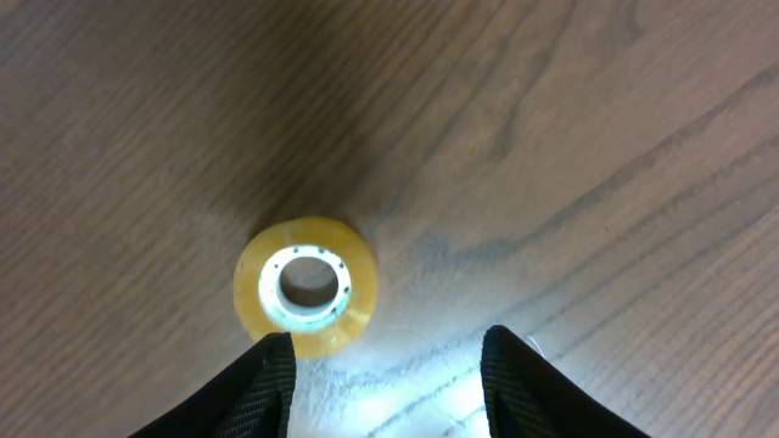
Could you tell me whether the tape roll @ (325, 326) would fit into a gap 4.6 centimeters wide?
no
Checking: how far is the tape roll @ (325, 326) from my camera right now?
Around 15.8 centimeters.
